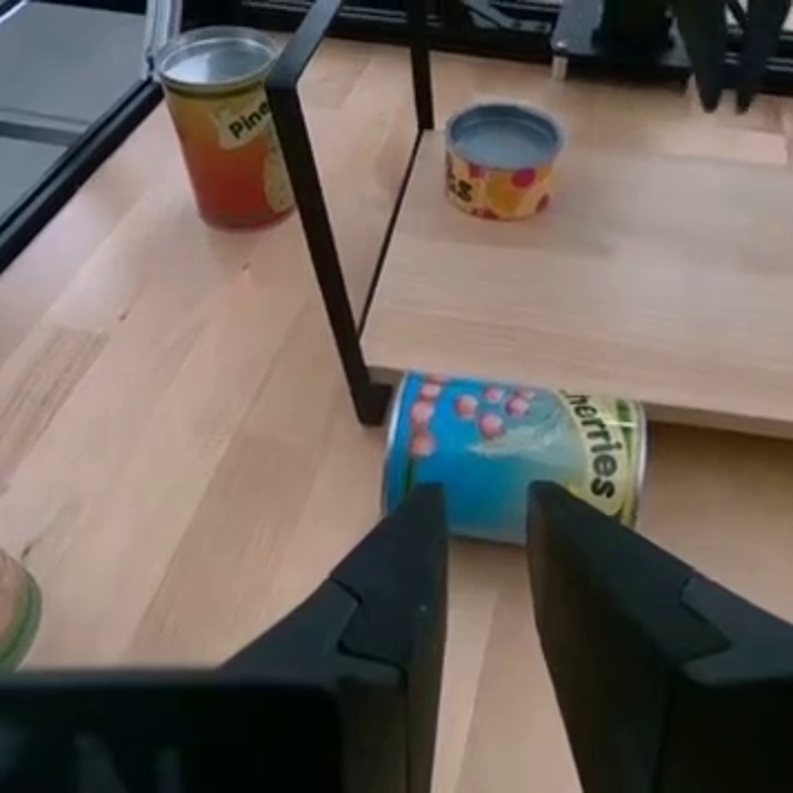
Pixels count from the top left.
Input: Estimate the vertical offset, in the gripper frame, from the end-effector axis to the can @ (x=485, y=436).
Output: Down by 5.5 cm.
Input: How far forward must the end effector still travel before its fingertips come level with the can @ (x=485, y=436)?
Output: Approx. 16.3 cm.
